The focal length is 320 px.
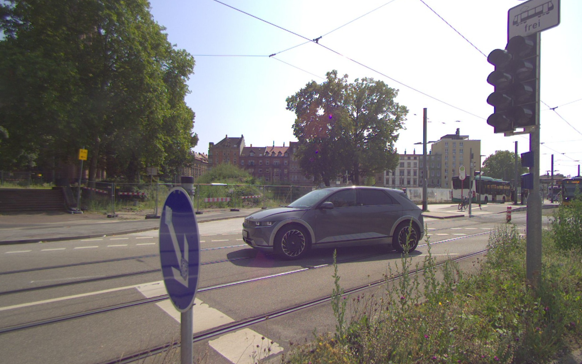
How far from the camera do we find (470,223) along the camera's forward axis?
14059mm

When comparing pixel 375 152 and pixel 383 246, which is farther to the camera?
pixel 375 152

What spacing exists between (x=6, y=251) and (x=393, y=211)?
9067 mm

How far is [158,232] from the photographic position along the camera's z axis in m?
11.1

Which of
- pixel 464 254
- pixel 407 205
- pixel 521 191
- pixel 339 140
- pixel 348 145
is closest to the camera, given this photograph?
pixel 464 254

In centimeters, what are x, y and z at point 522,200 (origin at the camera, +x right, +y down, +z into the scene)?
(2419, 190, 3302)

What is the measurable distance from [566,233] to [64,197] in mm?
25842

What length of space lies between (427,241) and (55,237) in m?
10.7

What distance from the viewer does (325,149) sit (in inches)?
2053

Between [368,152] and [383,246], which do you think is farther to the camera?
[368,152]

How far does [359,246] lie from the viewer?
26.9 feet

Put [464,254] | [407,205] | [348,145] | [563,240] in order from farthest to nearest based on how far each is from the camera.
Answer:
[348,145], [407,205], [464,254], [563,240]

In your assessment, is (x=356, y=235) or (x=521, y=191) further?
(x=521, y=191)

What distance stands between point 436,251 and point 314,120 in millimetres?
44377

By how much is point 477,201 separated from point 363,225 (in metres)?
27.3

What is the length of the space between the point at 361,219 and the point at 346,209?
0.43m

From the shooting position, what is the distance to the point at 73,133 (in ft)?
80.5

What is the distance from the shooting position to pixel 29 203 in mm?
20717

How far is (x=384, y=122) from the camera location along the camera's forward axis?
57.6 metres

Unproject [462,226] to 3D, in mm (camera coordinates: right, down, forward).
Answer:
(6861, 1720, 12689)

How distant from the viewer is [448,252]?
24.3 ft

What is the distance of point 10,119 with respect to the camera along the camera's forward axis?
22.0 meters

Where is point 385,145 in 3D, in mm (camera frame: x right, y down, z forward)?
(16947, -6219, 57299)
